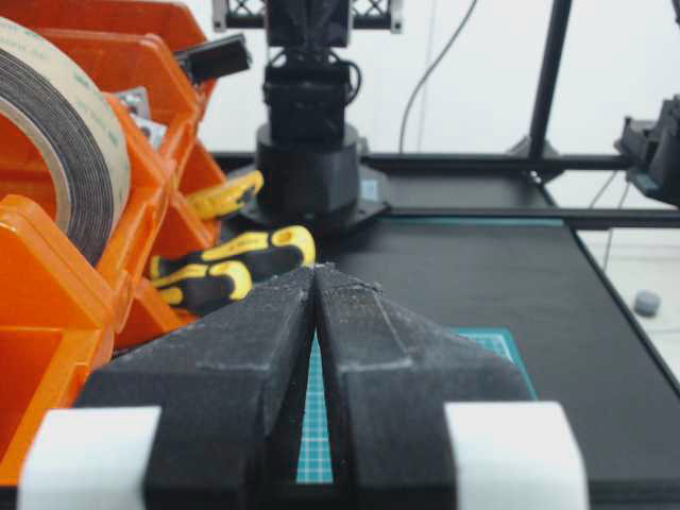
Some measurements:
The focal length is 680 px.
**Which of point column 497, row 65 and point column 313, row 192 is at the greater distance from the camera?**
Looks like point column 497, row 65.

**What's the 3D distance point column 497, row 38 to point column 313, row 192?**
Looks like 3.0 feet.

**Point column 556, row 236 or point column 497, row 38: which one is nearer the camera?**
Point column 556, row 236 is nearer the lens.

**Please estimate how far point column 556, row 236 lies from point column 461, row 115.**
Roughly 2.7 feet.

**From the camera, how far is point column 537, row 367?**
It's roughly 1.9 feet from the lens.

**Can you tell how far point column 567, row 88 is from the camera?**
Somewhere near 5.2 feet.

**Quick one: depth of point column 461, row 115?**
The depth is 5.1 feet.

**distance point column 537, row 367 and point column 567, row 88**
roughly 3.8 feet

